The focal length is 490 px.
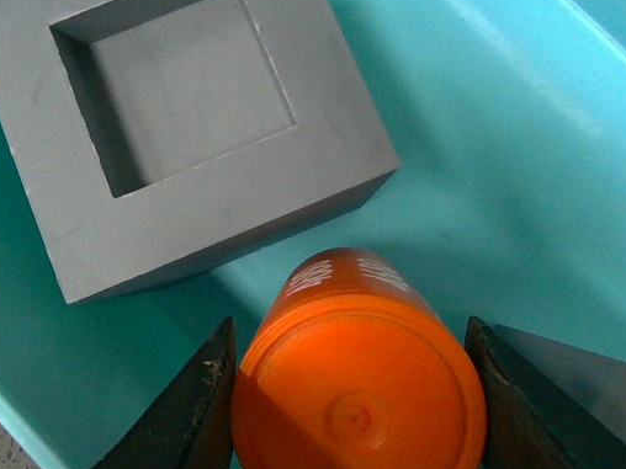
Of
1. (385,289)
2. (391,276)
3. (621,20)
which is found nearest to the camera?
(385,289)

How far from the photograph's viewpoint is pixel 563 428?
70mm

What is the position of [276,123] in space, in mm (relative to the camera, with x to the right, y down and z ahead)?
(-10, -30, 133)

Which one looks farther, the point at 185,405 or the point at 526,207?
the point at 526,207

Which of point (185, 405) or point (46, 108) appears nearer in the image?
point (185, 405)

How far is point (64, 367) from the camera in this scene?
0.122 meters

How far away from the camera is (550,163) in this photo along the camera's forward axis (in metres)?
0.205

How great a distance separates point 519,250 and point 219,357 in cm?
15.5

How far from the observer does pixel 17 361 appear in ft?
0.362

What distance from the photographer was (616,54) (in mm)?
208

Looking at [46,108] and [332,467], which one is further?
[46,108]

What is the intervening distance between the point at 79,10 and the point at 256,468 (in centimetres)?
11.9

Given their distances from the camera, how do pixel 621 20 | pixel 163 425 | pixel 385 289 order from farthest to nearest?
pixel 621 20
pixel 385 289
pixel 163 425

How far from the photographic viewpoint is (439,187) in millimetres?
204

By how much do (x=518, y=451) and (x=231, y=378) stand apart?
4.8 cm

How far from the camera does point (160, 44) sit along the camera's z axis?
138 mm

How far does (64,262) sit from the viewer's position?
4.65 inches

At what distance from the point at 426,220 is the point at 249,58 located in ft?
0.336

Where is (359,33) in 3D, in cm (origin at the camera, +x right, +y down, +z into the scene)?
(2.0, -8.6, 20.9)

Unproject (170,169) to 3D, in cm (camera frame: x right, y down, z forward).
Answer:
(-3.9, -1.8, 13.3)

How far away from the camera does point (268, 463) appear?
0.086 m

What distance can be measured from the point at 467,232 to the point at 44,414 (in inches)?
6.33

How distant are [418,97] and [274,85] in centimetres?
9.3
